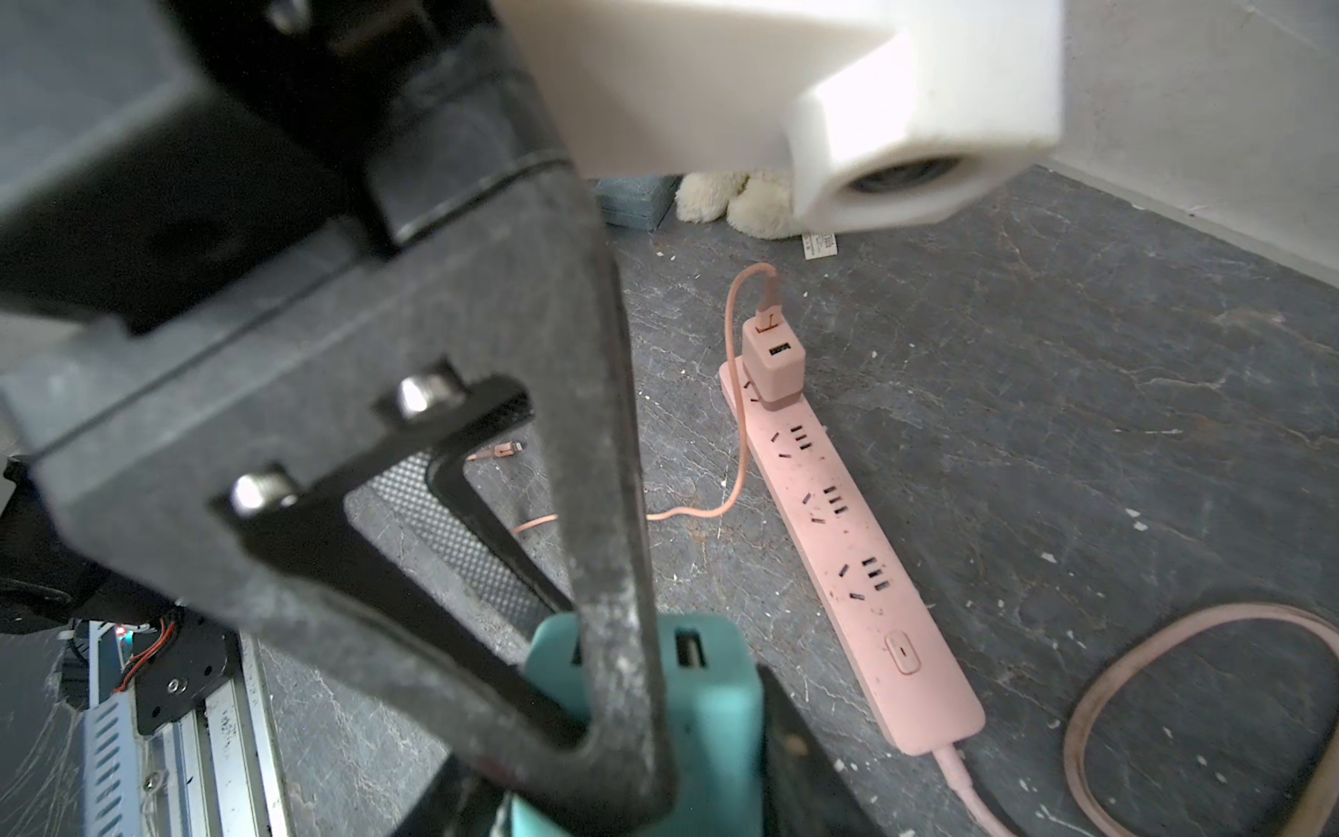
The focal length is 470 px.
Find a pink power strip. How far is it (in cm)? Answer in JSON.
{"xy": [913, 681], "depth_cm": 23.2}
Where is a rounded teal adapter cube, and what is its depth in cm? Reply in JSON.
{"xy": [713, 687], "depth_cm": 7.1}
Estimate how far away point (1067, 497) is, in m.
0.28
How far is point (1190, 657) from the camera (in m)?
0.24
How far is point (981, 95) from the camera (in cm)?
5.7
